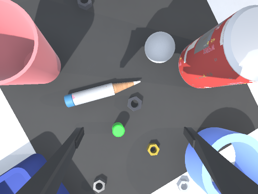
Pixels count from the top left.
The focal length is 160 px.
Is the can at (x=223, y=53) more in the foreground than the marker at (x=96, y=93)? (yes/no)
yes
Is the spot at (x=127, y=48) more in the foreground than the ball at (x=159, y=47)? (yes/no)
no
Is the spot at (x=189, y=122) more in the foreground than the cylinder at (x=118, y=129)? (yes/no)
no
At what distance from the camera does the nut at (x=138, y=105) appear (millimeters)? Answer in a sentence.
Looking through the camera, the nut at (x=138, y=105) is about 240 millimeters away.
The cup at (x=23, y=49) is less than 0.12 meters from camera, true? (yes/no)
no
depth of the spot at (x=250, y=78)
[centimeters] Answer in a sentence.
Along the camera's viewing axis, the spot at (x=250, y=78) is 15.5 centimeters out.
